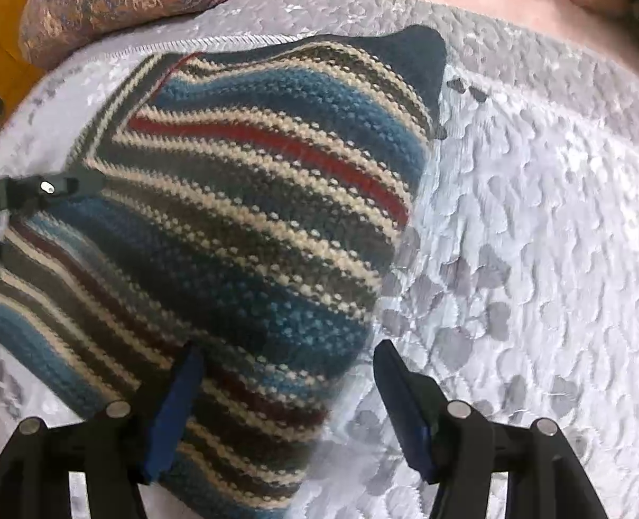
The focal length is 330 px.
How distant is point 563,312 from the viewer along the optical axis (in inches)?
6.13

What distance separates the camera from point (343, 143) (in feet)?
0.419

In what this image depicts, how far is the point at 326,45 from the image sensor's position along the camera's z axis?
0.138 meters

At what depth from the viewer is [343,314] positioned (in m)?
0.120

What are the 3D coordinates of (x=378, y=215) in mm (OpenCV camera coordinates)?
(24, -18, 129)

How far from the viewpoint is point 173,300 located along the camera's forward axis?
0.125 metres

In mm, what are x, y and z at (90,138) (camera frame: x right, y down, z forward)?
(-167, -92, 184)

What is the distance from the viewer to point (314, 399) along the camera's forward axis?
0.387 feet

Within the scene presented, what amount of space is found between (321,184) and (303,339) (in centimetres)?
5.8

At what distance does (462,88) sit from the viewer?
0.234 m

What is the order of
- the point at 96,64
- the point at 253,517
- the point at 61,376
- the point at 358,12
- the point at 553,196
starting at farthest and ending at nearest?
the point at 96,64
the point at 358,12
the point at 553,196
the point at 61,376
the point at 253,517

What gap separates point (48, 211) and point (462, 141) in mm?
294

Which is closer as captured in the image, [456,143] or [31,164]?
[456,143]

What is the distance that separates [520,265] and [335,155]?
131mm

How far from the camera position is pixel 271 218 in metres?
0.118

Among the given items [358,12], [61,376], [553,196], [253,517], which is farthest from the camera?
[358,12]

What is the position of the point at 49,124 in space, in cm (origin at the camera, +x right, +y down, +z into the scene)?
(-40.3, -21.3, 33.5)

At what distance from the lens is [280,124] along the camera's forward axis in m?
0.128

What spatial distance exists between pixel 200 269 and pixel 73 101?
457mm

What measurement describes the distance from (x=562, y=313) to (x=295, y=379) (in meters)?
0.164

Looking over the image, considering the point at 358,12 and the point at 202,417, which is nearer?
the point at 202,417

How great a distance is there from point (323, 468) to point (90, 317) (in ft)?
0.499
